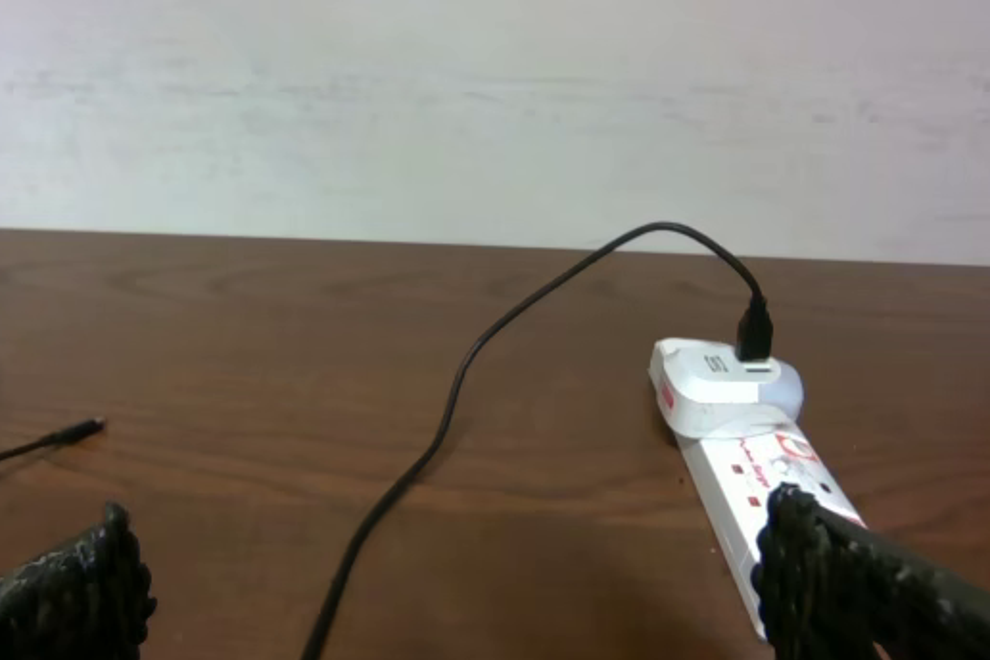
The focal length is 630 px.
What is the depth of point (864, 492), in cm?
34.0
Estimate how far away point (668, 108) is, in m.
0.55
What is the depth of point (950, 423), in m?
0.39
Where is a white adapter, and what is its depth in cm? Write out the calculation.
Position in the image: (726, 400)
Opposite edges: (699, 494), (810, 446)
Apparent span = sqrt((810 - 699)^2 + (494 - 446)^2) = 121 px
Physical span: about 6.6 cm
Depth = focal length * physical span / apparent span = 630 * 6.6 / 121 = 34.4 cm
